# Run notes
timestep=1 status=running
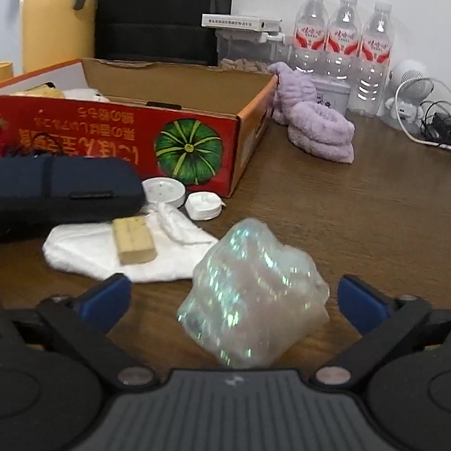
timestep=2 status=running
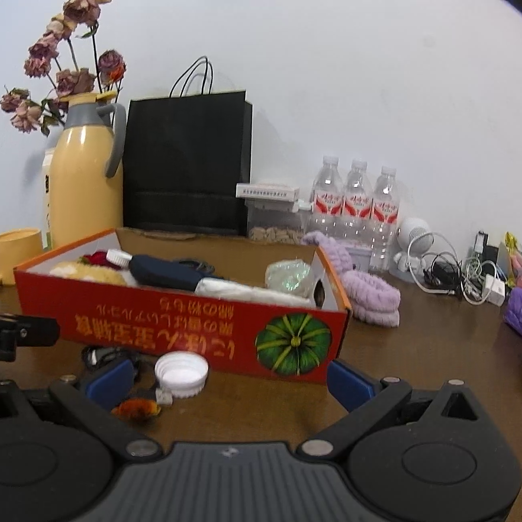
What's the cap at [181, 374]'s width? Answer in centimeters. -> 4.0 cm
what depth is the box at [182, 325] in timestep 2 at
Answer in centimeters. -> 23.5 cm
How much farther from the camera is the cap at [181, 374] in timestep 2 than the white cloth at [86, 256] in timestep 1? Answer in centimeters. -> 3.1 cm
